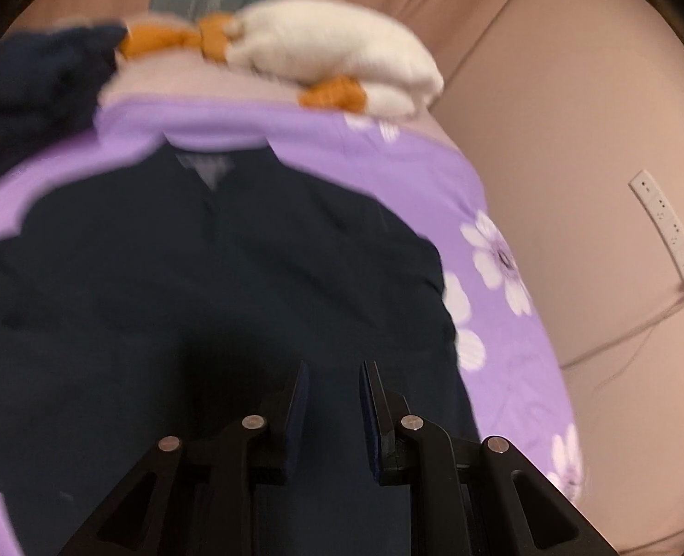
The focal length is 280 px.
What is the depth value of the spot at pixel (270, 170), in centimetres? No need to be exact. Approximately 35 centimetres.
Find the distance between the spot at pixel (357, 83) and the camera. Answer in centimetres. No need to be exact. I'd estimate 47 centimetres.
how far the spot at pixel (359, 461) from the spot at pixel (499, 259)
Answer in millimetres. Straight line: 493 millimetres.
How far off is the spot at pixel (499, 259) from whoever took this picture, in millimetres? It's roughly 527 millimetres from the lens.
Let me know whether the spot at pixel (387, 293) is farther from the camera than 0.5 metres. No
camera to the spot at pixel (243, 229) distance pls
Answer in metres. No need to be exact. Depth: 0.28 metres.
